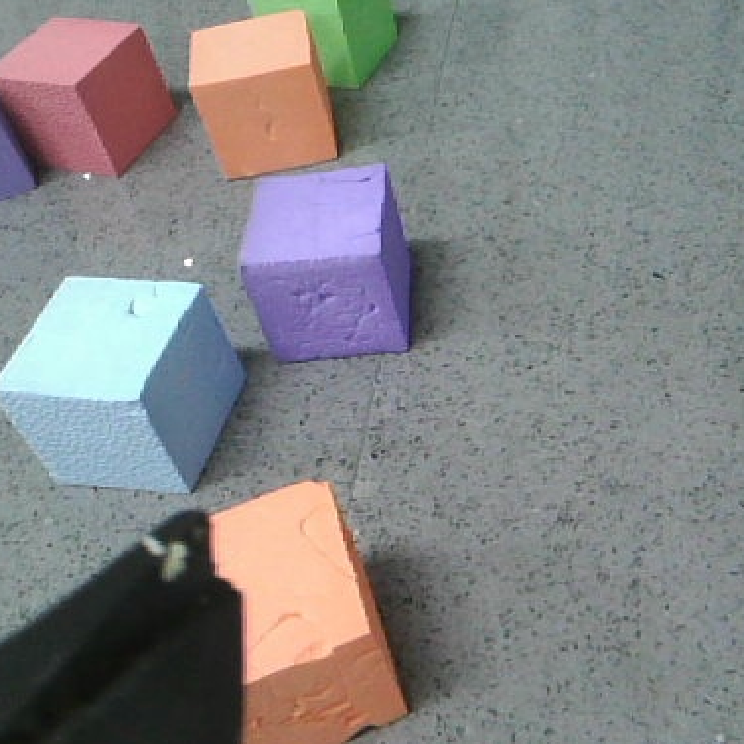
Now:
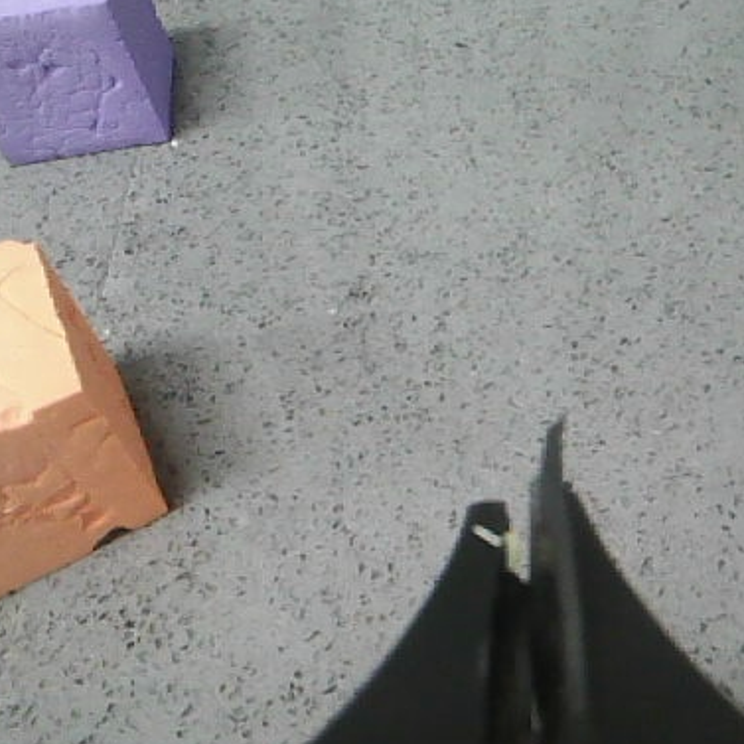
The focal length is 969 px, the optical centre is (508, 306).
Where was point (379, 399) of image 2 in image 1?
[584, 628]
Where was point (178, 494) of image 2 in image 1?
[415, 698]
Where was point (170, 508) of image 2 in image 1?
[409, 711]
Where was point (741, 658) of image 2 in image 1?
out of view
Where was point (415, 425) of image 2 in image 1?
[615, 658]
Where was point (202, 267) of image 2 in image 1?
[434, 477]
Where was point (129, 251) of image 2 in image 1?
[374, 455]
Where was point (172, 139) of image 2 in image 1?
[410, 349]
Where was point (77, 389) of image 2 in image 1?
[367, 631]
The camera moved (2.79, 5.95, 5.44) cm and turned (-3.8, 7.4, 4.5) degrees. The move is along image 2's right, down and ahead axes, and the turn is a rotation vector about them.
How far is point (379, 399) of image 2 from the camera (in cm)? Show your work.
Same point in image 1: (584, 628)
Lens distortion: small
With the camera's turn undone = (584, 628) rotated by (3.8, -7.4, -4.5) degrees = (480, 555)
Parallax in y = 555 − 399 = 156 px
Pixels from centre = 555 − 306 = 249 px
Depth = (focal length × move down − pixels from centre × move ahead) / parallax = (969 × 5.95 − 249 × 5.44) / 156 = (5765.55 − 1354.56) / 156 = 4410.99 / 156 = 28.3 cm
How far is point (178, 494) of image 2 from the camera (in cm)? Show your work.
Same point in image 1: (415, 698)
Lens distortion: small
With the camera's turn undone = (415, 698) rotated by (3.8, -7.4, -4.5) degrees = (319, 642)
Parallax in y = 642 − 494 = 148 px
Pixels from centre = 642 − 306 = 336 px
Depth = (focal length × move down − pixels from centre × move ahead) / parallax = (969 × 5.95 − 336 × 5.44) / 148 = (5765.55 − 1827.84) / 148 = 3937.71 / 148 = 26.6 cm
